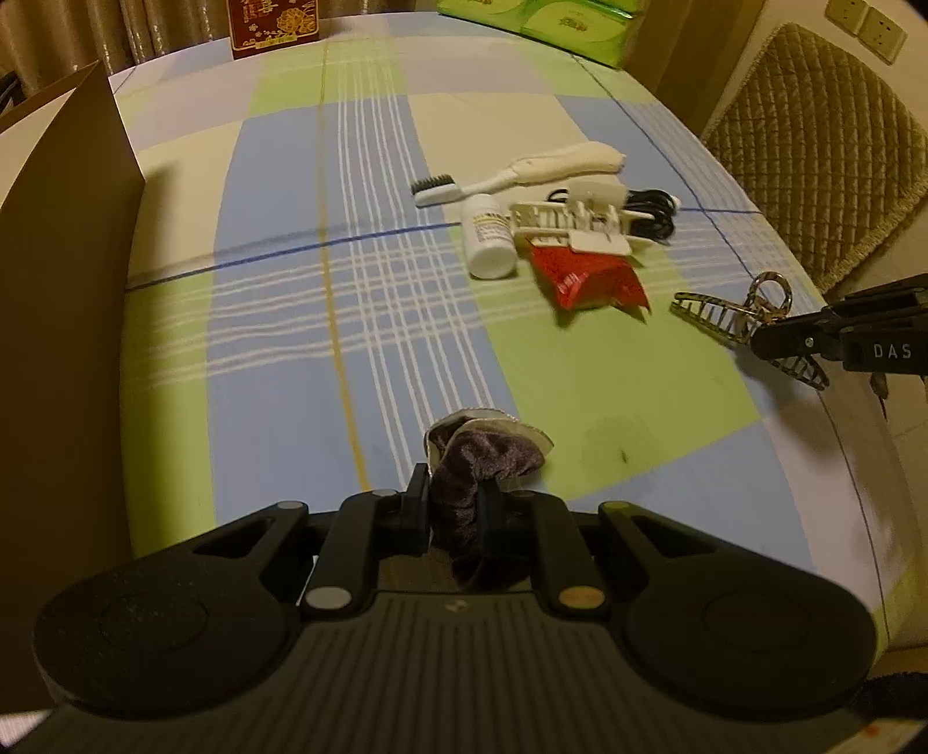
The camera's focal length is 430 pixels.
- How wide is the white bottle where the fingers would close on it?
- I'd say 26 millimeters.
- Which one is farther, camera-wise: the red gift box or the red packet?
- The red gift box lies farther out.
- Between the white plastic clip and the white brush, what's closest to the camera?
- The closer one is the white plastic clip.
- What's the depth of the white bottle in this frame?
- The depth is 217 millimeters.
